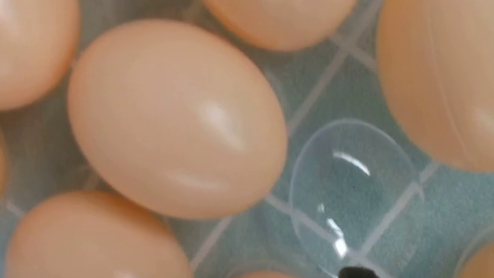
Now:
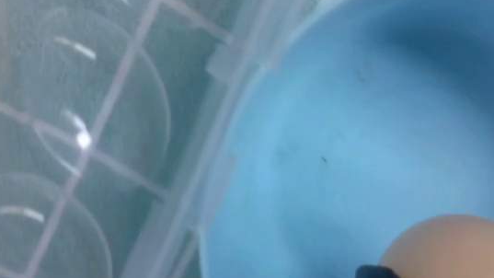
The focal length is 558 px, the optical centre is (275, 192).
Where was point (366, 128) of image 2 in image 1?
out of view
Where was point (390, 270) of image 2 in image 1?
on the gripper
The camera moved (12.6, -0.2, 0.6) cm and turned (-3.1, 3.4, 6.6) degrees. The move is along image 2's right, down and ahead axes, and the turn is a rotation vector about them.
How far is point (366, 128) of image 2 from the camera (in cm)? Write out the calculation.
Same point in image 1: out of view, so can't triangulate
Estimated depth ≈ 16.6 cm
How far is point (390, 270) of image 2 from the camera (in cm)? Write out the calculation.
Same point in image 1: it moves with the camera, so can't triangulate
Estimated depth ≈ 11.5 cm
